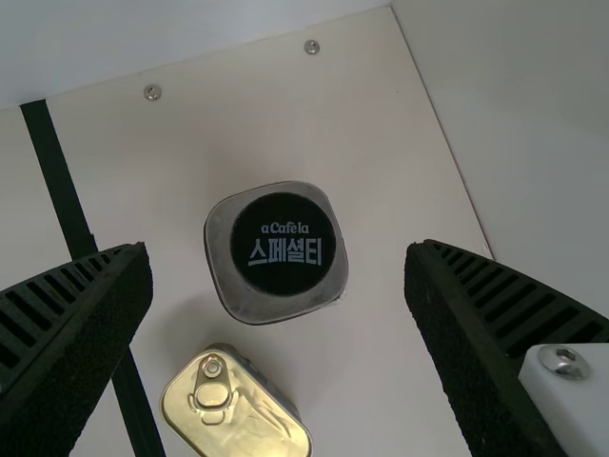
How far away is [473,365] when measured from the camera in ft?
0.232

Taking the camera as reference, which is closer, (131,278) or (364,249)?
(131,278)

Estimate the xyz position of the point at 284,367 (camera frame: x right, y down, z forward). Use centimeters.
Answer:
(-1.6, 10.8, 28.9)

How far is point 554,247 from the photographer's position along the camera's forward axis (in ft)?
0.853

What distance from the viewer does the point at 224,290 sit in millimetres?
175

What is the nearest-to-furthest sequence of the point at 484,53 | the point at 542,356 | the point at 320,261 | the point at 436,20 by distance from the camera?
1. the point at 542,356
2. the point at 320,261
3. the point at 484,53
4. the point at 436,20

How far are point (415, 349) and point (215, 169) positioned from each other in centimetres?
21.8

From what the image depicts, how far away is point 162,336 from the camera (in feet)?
0.922

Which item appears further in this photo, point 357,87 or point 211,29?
point 357,87

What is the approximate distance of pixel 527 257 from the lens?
28.8cm

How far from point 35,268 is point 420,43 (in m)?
0.358

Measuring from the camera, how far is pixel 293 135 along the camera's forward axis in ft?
1.029

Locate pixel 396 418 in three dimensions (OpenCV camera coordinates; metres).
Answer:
(0.073, 0.151, 0.295)

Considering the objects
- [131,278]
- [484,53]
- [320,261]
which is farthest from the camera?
[484,53]

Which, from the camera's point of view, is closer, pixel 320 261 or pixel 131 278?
pixel 131 278

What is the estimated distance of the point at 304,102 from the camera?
12.53 inches

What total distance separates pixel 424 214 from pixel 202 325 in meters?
0.203

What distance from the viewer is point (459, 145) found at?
31.9cm

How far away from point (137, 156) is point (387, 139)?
0.208m

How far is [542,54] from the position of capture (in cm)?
21.9

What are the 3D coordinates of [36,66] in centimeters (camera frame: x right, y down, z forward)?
(-18.7, -11.3, 25.8)

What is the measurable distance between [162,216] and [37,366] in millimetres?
238

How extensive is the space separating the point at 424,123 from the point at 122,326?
305 millimetres
